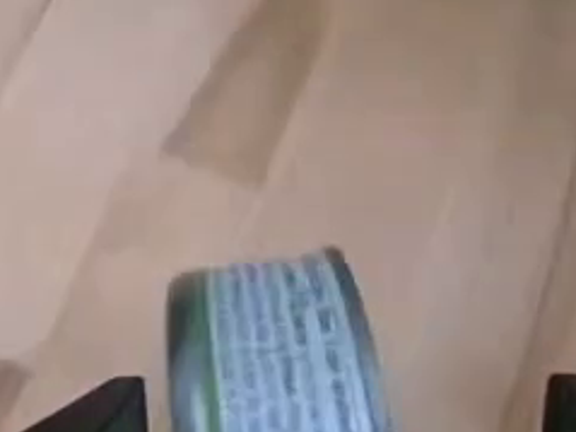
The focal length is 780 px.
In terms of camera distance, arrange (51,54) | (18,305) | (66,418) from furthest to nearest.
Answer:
(51,54), (18,305), (66,418)

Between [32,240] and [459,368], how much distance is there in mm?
122

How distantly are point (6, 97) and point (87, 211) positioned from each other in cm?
4.4

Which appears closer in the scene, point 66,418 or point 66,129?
point 66,418

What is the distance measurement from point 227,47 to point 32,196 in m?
0.07

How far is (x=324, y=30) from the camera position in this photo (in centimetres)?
24.5

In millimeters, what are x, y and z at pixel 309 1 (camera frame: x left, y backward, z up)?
(-7, -249, 66)

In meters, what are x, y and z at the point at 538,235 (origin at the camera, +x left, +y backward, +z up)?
(-0.072, -0.224, -0.006)

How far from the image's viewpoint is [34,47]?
237 millimetres

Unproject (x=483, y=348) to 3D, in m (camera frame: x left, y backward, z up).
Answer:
(-0.053, -0.211, -0.036)

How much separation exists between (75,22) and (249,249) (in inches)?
3.53

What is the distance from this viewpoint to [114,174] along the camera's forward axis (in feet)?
0.73

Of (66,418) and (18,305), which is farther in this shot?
(18,305)

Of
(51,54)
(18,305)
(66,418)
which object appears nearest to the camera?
(66,418)

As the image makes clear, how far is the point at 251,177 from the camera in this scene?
0.23m

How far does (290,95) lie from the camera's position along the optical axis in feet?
0.77

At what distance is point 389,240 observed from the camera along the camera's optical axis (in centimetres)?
22.1

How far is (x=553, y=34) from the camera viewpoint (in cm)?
24.9

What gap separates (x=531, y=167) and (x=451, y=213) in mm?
29

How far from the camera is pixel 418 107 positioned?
237mm

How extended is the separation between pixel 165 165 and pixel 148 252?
0.03m

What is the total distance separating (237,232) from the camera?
219 mm

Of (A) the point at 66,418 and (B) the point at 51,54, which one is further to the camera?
(B) the point at 51,54
